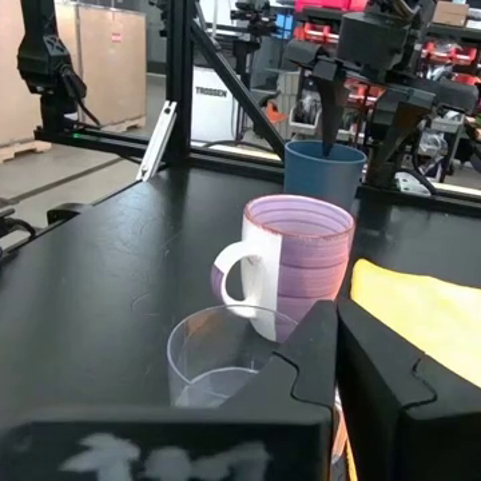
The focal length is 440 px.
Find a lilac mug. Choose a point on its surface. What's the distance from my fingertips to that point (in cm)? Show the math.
Where the fingertips would meet: pixel (332, 317), depth ~ 10.9 cm
Lilac mug: pixel (293, 249), depth ~ 30.2 cm
Ahead = object depth - fingertip depth = 30.2 - 10.9 = 19.3 cm
Right of the fingertips ~ -0.9 cm
Down from the fingertips ~ -1.5 cm
Total distance = sqrt(ahead**2 + right**2 + down**2) = sqrt(19.3**2 + (-0.9)**2 + (-1.5)**2) = 19.4 cm
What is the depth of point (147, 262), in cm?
44.0
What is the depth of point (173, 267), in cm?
43.7
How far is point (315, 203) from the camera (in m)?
0.37
